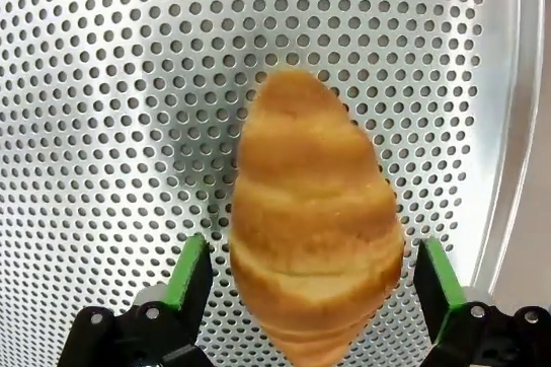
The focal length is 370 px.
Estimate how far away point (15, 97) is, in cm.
12.7
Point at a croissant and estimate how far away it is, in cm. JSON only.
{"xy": [312, 207], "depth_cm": 11.5}
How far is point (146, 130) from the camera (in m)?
0.141
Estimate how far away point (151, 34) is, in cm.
12.9
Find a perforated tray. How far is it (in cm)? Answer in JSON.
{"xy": [109, 46], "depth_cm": 12.7}
